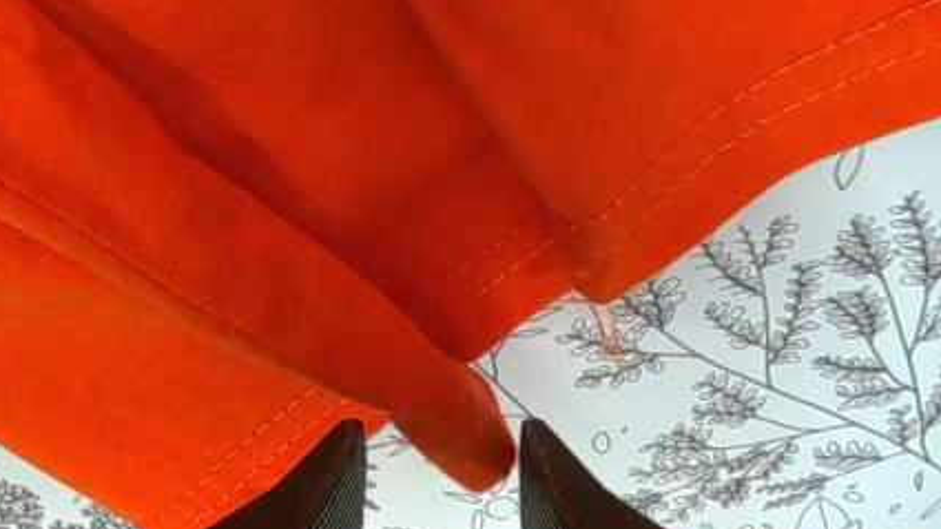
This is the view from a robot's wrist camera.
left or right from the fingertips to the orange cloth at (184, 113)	left
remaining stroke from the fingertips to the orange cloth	2.6 cm
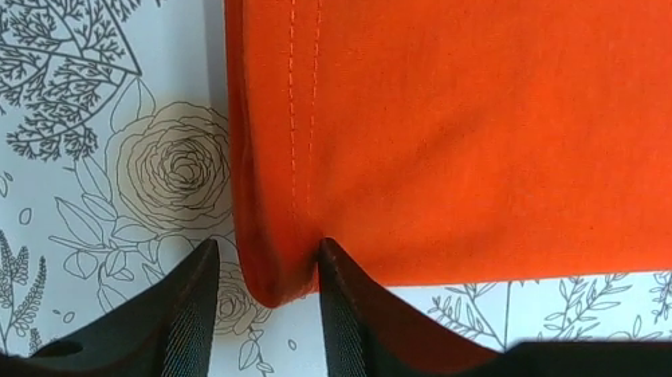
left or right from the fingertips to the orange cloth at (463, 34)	right
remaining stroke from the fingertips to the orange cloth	3.0 cm
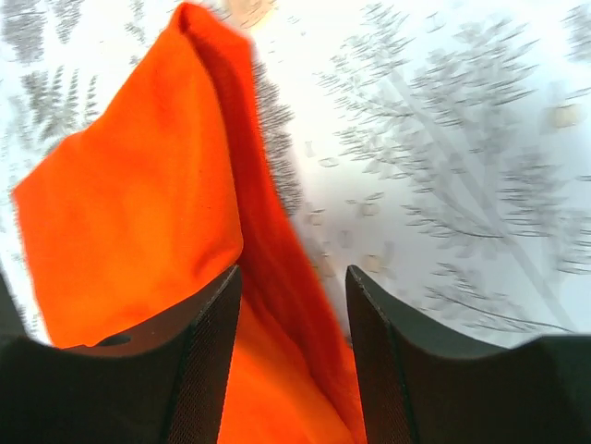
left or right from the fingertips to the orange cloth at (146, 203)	left
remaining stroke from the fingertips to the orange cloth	5.4 cm
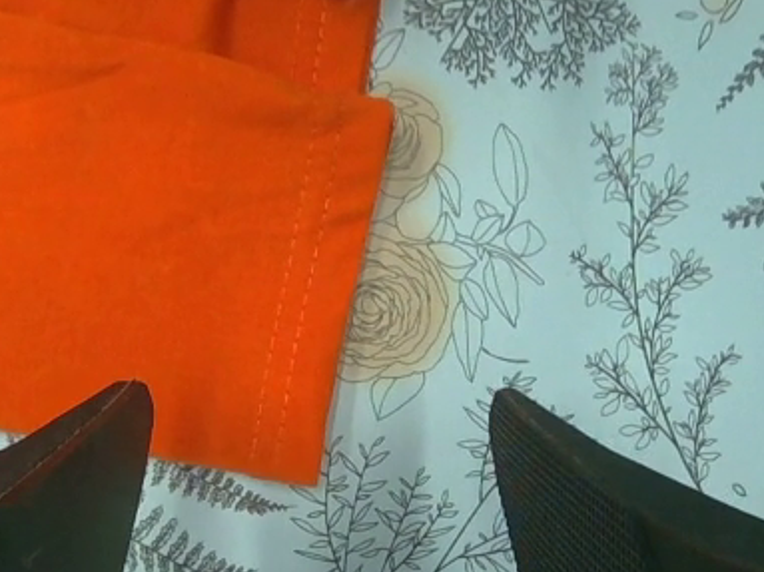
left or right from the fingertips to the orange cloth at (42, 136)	left
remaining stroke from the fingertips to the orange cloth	7.2 cm
